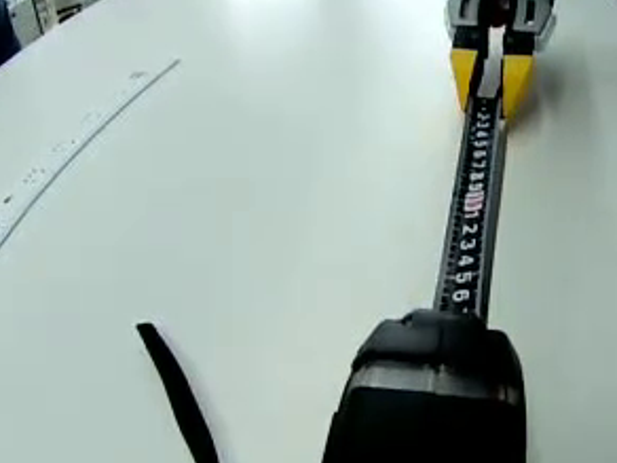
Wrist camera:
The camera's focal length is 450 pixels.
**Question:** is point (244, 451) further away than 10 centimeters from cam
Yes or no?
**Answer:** yes

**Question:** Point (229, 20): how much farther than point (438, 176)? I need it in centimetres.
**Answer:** 31.7 centimeters

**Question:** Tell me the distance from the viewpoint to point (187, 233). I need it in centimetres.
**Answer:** 26.5 centimeters

